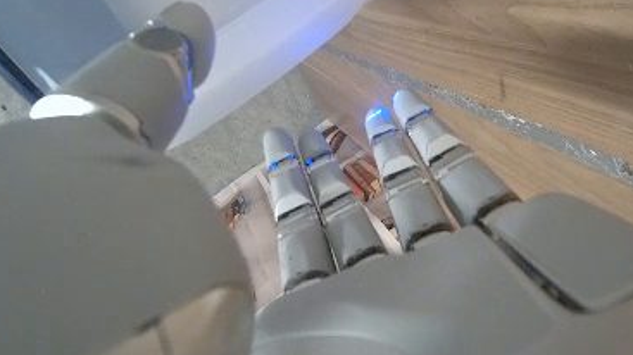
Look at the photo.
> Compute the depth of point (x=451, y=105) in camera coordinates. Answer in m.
0.417 metres
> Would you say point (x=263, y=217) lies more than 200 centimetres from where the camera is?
no
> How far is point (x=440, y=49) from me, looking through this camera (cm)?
37.4 centimetres
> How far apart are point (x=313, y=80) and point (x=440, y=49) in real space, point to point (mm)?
618 millimetres
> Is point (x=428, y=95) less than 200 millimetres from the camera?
no
